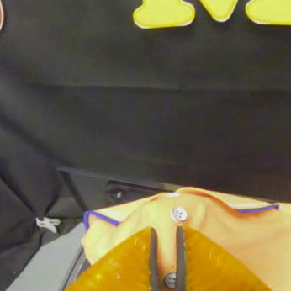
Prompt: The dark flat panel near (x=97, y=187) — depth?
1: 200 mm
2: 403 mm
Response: 2

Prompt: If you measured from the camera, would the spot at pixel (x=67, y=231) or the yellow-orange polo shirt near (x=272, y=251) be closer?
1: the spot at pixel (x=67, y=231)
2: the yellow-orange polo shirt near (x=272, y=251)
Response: 2

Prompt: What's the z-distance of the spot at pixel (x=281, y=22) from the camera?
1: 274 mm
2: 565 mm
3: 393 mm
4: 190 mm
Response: 3

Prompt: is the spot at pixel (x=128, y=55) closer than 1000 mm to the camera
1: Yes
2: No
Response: 1

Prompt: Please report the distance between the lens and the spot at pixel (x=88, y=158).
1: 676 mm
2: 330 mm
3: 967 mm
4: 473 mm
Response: 3

